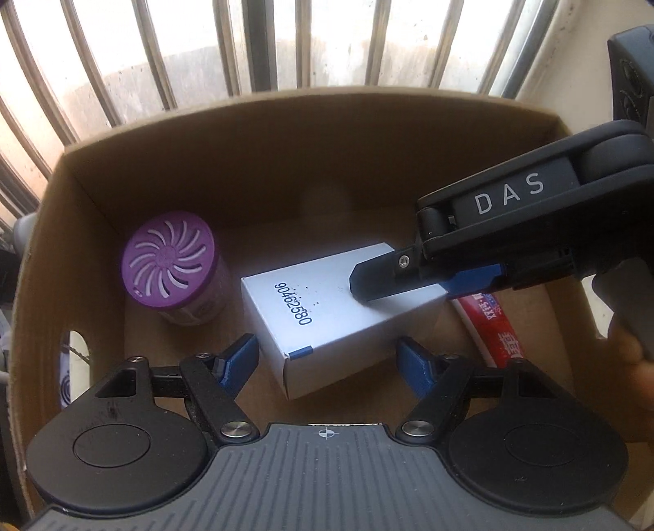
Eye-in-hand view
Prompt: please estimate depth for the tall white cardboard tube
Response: I'd need a view that shows the tall white cardboard tube, and this one doesn't.

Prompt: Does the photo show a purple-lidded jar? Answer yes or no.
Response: Yes

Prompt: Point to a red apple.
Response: This photo doesn't show any red apple.

